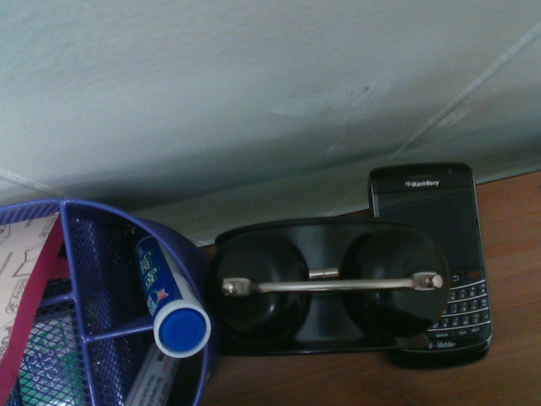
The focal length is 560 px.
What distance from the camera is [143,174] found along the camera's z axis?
24.2cm

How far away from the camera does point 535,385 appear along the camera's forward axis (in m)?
0.308

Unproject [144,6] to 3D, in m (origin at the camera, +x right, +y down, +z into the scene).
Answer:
(-0.024, -0.037, 0.106)

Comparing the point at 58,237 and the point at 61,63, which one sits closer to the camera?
the point at 61,63

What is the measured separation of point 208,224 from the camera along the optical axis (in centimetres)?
43.5

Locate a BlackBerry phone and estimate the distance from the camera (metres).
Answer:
[455, 219], 0.303 metres

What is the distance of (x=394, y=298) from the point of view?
20.3cm

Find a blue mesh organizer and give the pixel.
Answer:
(80, 326)

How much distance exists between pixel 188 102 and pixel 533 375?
0.253 m

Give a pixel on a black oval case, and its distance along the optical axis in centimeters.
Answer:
(325, 288), 19.3 centimeters

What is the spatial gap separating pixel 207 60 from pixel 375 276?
0.107m

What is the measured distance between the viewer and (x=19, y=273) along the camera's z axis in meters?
0.208

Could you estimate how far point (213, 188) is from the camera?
1.024 ft

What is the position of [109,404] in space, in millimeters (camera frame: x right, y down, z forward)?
(-61, 77, 218)

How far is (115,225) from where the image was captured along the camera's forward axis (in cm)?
27.1

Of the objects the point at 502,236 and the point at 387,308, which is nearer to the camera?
the point at 387,308

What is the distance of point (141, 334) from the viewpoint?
0.879 ft

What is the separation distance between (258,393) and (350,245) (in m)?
0.125

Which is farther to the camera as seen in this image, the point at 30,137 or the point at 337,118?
the point at 337,118

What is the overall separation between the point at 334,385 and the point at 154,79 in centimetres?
21.8
